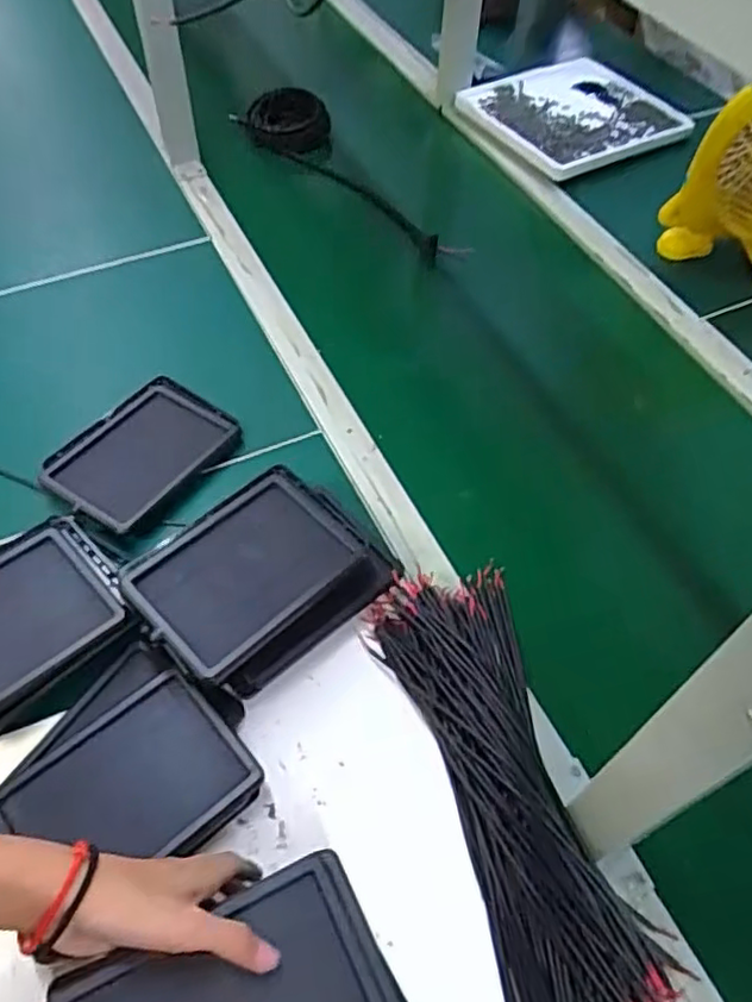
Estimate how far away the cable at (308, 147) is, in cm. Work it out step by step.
Edge pixels: (251, 102), (469, 252)
Actual size ≈ 40.3 cm
Size in pixels = √((469 − 251)² + (252 − 102)²) = 265 px
Focal length ≈ 730 px
Depth = focal length × actual size / size in pixels = 730 × 40.3 / 265 = 111.0 cm
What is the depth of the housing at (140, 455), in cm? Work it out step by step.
Edge pixels: (71, 509), (209, 403)
Actual size ≈ 17.4 cm
Size in pixels = √((209 − 71)² + (509 − 403)²) = 174 px
Depth = focal length × actual size / size in pixels = 730 × 17.4 / 174 = 73.0 cm
